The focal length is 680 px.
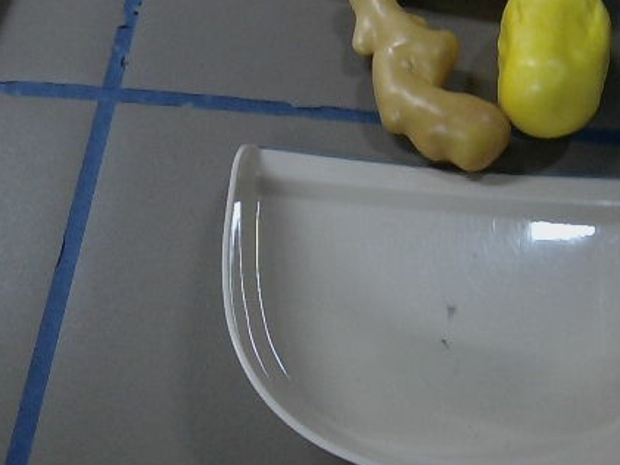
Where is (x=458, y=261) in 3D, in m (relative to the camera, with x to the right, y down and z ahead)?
(0.074, 0.014, 0.340)

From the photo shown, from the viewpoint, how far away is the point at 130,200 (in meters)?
0.36

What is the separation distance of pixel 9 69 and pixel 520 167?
11.27 inches

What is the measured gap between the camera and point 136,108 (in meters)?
0.38

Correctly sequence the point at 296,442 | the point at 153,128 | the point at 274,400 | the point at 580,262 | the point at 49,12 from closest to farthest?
the point at 274,400 < the point at 296,442 < the point at 580,262 < the point at 153,128 < the point at 49,12

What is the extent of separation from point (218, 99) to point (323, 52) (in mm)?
66

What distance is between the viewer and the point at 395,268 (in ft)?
1.11

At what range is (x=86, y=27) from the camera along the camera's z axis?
0.40 metres

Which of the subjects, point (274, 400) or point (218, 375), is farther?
point (218, 375)

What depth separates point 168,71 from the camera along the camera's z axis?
391 mm

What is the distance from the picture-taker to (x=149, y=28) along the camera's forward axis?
1.322ft

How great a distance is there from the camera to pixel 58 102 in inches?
15.10

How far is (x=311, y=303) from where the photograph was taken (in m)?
0.33

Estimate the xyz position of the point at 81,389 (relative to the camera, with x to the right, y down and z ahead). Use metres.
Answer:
(-0.106, 0.073, 0.319)

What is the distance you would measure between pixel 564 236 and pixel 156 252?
206 mm

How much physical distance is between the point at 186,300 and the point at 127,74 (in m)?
0.14

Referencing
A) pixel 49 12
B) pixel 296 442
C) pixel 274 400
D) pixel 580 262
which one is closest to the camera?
pixel 274 400

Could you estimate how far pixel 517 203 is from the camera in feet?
1.16

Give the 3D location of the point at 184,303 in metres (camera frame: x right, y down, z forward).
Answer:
(-0.061, 0.035, 0.334)

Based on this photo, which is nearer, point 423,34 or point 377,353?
point 377,353

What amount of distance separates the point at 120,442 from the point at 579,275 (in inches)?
9.17

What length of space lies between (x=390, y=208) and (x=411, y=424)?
0.11 meters

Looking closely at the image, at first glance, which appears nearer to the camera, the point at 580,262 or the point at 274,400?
the point at 274,400
